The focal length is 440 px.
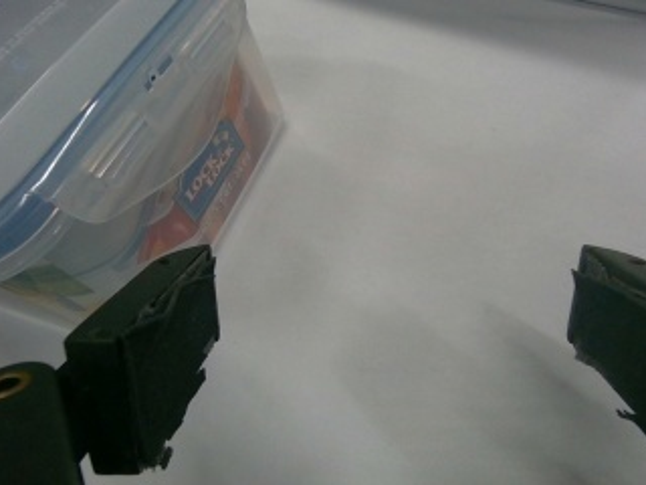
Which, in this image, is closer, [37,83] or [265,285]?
[37,83]

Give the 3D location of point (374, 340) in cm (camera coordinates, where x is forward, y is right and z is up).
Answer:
(13.1, 1.6, -2.9)

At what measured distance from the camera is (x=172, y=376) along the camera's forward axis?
77 mm

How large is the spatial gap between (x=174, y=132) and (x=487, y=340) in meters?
0.106

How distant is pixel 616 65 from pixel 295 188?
13.4 centimetres

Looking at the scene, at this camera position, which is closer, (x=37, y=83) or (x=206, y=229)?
(x=37, y=83)

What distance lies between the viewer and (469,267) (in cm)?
13.4

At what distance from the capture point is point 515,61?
177 millimetres

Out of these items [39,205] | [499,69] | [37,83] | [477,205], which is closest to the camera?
[39,205]

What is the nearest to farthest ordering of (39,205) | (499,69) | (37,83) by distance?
1. (39,205)
2. (37,83)
3. (499,69)

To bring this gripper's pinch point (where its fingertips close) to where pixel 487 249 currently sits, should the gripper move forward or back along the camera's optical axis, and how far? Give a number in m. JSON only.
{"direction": "forward", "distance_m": 0.025}

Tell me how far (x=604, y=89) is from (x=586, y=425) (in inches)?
4.83

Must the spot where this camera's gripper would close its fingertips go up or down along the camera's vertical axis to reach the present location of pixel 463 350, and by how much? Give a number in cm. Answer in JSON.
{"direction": "down", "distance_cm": 2.4}

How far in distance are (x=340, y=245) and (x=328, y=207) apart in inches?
0.71

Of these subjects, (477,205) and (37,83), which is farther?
(477,205)

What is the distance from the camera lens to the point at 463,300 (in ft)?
0.425

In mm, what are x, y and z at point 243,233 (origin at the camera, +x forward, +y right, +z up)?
(166, -29, 3)

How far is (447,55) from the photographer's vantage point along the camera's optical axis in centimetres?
19.0

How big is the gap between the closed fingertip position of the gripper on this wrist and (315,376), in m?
0.042

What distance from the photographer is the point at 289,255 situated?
0.510 feet

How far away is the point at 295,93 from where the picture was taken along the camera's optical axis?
0.663 ft

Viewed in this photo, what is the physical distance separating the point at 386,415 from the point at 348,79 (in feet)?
0.475

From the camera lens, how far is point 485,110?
167mm

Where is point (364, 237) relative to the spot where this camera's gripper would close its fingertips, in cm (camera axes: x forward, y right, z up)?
(3.9, -0.3, 0.8)

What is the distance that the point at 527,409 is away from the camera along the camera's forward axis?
109 mm

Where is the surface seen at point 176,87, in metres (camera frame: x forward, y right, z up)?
(0.122, -0.039, 0.042)

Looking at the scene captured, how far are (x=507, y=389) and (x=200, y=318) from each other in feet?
0.264
